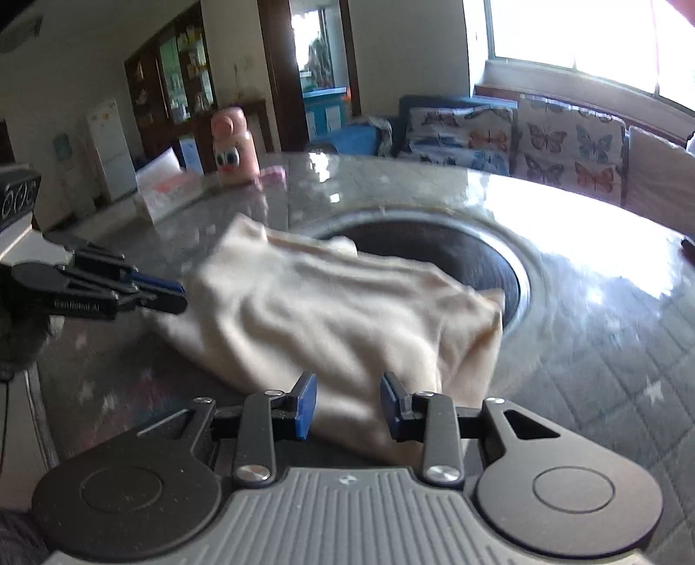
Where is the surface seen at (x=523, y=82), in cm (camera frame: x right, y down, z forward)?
(127.4, -159.0, 167.5)

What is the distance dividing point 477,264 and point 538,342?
0.111 metres

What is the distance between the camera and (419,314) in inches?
8.75

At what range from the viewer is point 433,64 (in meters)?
1.542

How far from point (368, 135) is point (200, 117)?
145.7cm

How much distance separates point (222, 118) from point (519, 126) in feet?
4.921

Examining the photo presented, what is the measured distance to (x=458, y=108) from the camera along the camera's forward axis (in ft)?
4.997

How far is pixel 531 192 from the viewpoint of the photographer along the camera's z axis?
432mm

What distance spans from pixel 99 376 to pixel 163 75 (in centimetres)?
493.6

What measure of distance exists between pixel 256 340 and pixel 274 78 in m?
2.784

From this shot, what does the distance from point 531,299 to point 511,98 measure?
199.0 cm

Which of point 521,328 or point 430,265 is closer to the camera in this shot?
point 521,328

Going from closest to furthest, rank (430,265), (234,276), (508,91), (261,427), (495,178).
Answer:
(261,427), (234,276), (430,265), (495,178), (508,91)

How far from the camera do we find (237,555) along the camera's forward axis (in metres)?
0.034

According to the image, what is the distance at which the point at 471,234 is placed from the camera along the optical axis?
1.126 feet

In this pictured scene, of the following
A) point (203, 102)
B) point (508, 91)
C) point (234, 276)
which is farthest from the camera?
point (203, 102)

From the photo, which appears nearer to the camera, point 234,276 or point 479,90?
point 234,276

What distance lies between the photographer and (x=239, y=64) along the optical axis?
2.234 meters

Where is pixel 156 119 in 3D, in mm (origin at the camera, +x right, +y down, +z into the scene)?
(-2746, -2602, 3466)

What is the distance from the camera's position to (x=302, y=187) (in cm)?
51.4

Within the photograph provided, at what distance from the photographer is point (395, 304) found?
0.236 m

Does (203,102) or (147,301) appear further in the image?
(203,102)

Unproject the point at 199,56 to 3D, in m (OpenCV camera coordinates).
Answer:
(-1.653, -2.726, 2.526)
